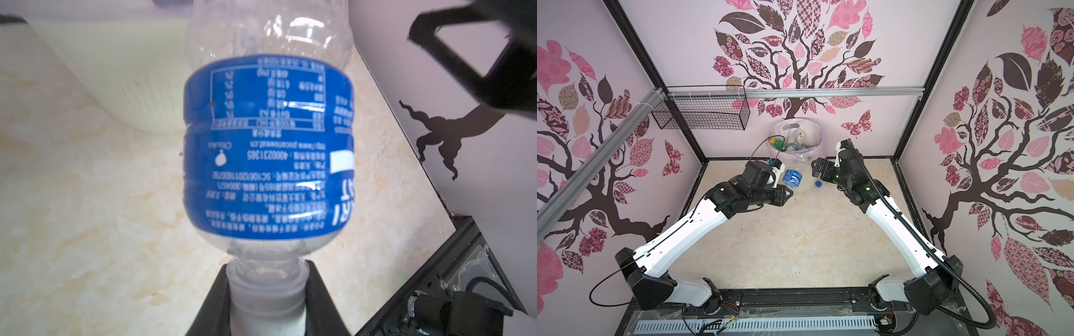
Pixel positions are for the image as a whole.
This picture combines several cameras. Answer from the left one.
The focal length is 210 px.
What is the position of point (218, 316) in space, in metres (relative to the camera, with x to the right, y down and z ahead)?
(-0.016, 0.044, 0.067)

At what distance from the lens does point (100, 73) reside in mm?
207

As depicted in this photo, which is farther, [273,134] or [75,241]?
[75,241]

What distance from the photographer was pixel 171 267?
1.056ft

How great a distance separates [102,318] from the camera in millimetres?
281

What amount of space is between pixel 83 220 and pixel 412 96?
2.614ft

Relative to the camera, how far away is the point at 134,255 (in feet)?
1.014

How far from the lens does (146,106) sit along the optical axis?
269mm

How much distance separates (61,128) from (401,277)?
69.2cm

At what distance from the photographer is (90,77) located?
8.75 inches

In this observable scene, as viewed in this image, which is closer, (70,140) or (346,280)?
(70,140)

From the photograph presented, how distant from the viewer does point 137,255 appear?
311 mm

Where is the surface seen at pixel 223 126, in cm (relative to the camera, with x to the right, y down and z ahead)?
(-1.4, -1.2, 6.3)

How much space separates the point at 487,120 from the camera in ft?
1.587

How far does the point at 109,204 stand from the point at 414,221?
63.5 centimetres

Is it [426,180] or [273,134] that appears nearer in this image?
[273,134]

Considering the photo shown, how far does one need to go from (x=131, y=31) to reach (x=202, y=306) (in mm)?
188

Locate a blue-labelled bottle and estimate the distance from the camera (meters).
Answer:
(268,142), 0.061 meters
